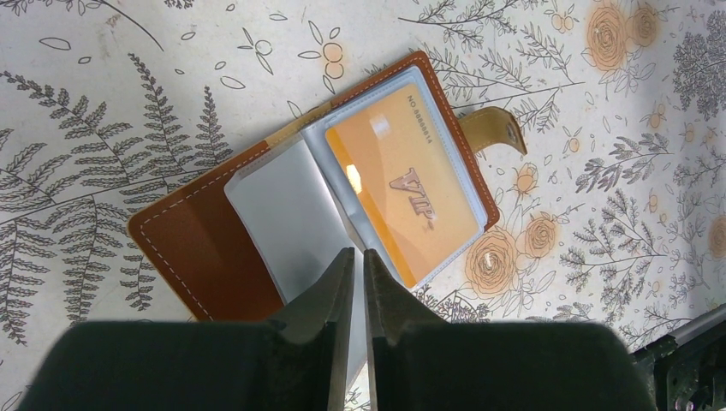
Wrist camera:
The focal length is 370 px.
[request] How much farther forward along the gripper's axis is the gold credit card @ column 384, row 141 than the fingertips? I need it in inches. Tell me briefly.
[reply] 2.0 in from the fingertips.
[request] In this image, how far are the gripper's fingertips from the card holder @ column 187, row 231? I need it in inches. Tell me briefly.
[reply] 2.5 in, roughly.
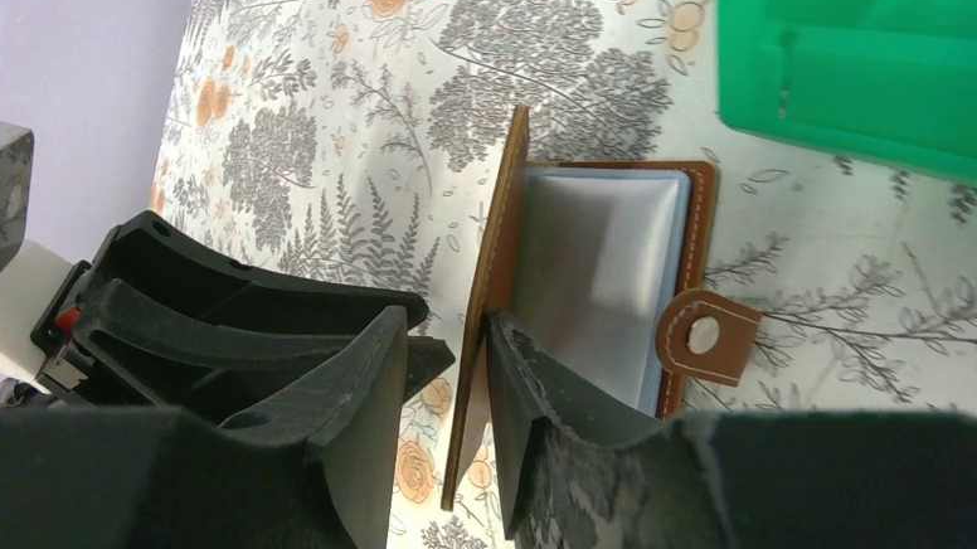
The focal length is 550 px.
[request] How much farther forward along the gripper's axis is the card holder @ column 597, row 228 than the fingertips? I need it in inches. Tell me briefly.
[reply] 1.9 in from the fingertips.
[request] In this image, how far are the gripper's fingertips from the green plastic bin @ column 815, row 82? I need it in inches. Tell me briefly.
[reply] 4.0 in, roughly.
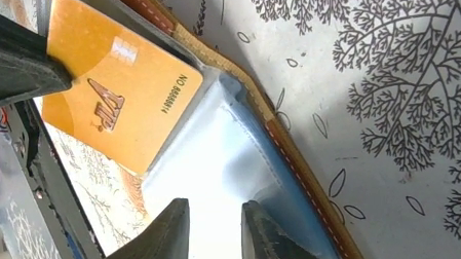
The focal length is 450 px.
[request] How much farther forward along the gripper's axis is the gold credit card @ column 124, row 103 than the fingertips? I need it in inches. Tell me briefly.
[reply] 1.7 in from the fingertips.
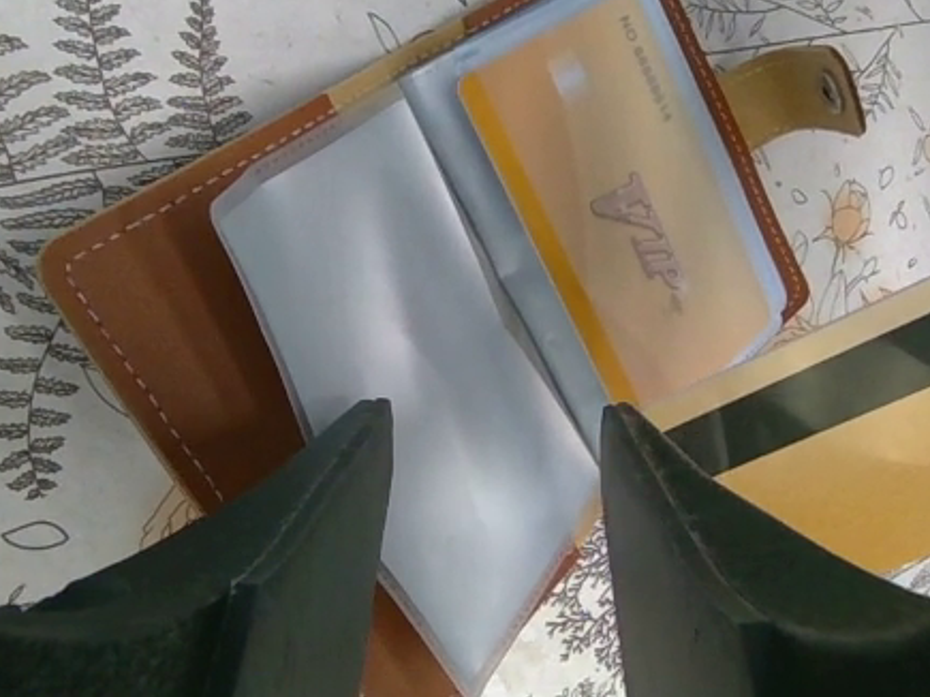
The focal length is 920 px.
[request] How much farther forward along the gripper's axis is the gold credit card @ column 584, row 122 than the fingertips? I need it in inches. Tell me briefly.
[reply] 2.8 in from the fingertips.
